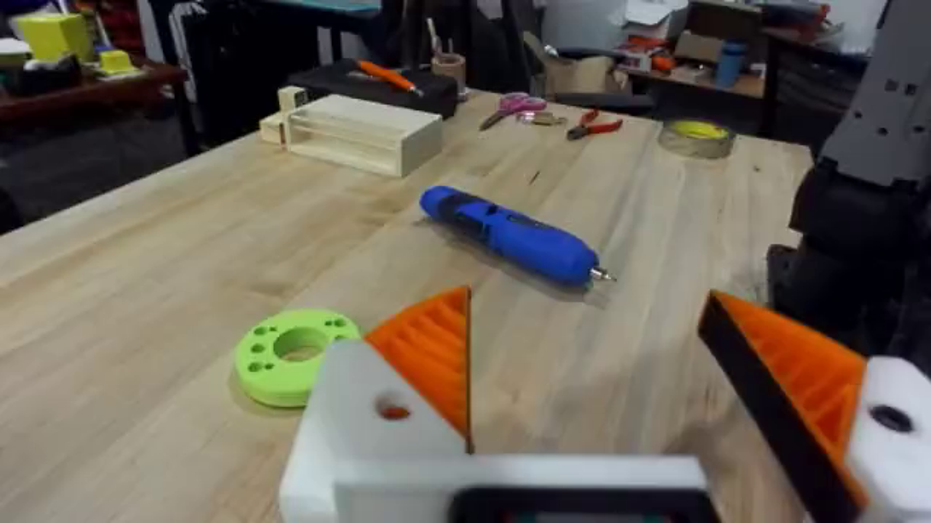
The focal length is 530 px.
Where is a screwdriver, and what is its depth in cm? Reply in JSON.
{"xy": [508, 237], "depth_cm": 49.7}
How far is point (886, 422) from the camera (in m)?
0.145
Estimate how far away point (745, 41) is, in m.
2.061
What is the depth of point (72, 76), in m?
1.257
